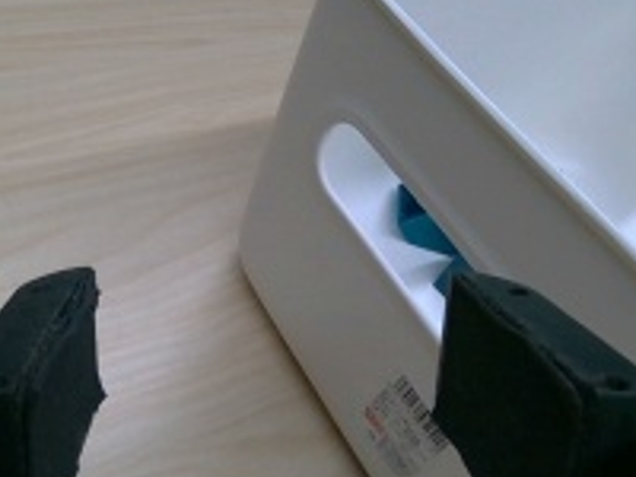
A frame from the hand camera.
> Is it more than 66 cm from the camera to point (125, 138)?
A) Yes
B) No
B
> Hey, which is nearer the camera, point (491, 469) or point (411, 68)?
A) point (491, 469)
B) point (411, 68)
A
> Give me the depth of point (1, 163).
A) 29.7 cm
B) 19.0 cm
A
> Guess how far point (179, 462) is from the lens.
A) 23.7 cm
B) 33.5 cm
A
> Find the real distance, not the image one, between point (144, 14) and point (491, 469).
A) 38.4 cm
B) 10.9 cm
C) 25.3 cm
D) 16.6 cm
A
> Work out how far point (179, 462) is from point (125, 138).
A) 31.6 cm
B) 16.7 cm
B
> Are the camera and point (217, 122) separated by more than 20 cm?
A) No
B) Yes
B
